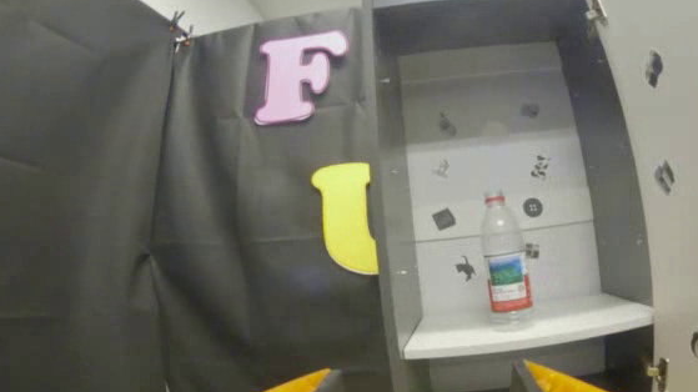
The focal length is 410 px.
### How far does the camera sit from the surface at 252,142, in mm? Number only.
1124

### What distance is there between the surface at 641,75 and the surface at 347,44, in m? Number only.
0.944

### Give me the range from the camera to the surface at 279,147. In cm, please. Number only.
109.8

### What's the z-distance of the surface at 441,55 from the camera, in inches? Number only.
33.0

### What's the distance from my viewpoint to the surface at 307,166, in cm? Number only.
105.8

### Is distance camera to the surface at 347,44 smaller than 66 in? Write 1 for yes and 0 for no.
1

